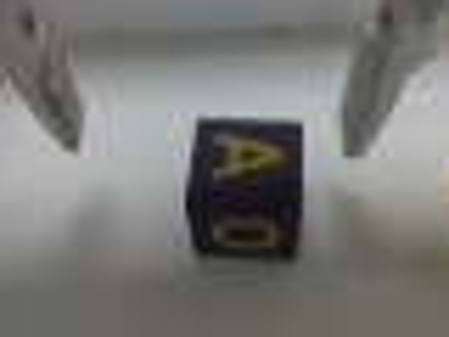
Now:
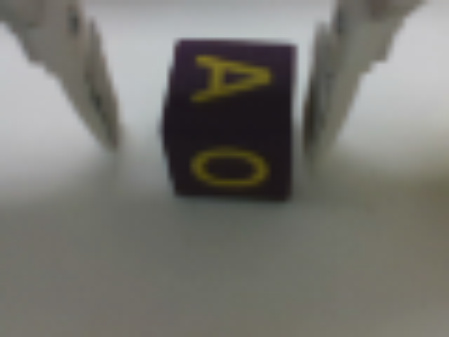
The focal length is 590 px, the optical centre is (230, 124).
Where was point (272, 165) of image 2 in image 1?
[283, 232]
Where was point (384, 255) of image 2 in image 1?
[381, 309]
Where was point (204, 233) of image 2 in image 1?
[223, 289]
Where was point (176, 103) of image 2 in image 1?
[200, 180]
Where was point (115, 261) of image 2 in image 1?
[144, 316]
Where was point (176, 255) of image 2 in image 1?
[199, 310]
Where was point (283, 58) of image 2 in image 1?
[294, 137]
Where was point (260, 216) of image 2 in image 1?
[272, 273]
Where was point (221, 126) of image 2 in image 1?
[239, 200]
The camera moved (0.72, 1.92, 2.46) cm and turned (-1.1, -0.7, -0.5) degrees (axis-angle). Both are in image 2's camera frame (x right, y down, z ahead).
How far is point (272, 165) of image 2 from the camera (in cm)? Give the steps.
Same point in image 1: (283, 232)
Lens distortion: small
With the camera's turn undone = (283, 232) rotated by (1.1, 0.7, 0.5) degrees = (289, 221)
Shift in y = 221 - 165 = 56 px
Pixels from centre = 221 - 124 = 97 px
Depth = (focal length · move down - pixels from centre · move ahead) / shift = (590 · 1.92 - 97 · 2.46) / 56 = (1132.8 - 238.62) / 56 = 894.18 / 56 = 16.0 cm
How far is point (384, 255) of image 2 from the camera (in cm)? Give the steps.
Same point in image 1: (381, 309)
Lens distortion: small
With the camera's turn undone = (381, 309) rotated by (1.1, 0.7, 0.5) degrees = (386, 299)
Shift in y = 299 - 255 = 44 px
Pixels from centre = 299 - 124 = 175 px
Depth = (focal length · move down - pixels from centre · move ahead) / shift = (590 · 1.92 - 175 · 2.46) / 44 = (1132.8 - 430.5) / 44 = 702.3 / 44 = 16.0 cm
